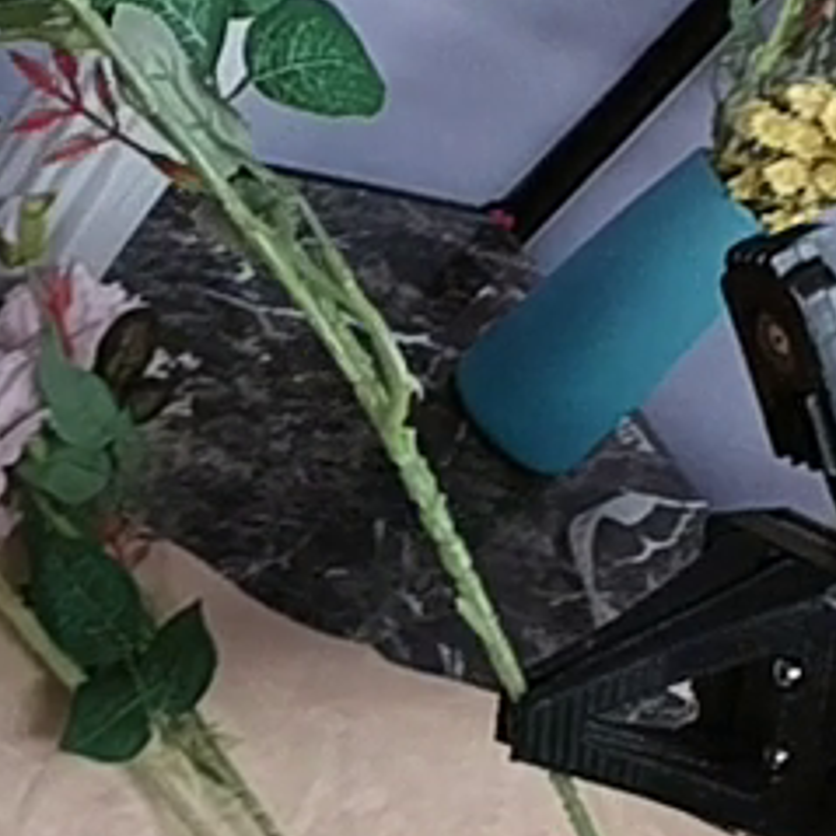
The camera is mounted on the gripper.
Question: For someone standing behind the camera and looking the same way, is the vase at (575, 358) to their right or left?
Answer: Right

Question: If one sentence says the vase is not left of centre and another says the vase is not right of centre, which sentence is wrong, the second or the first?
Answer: The second

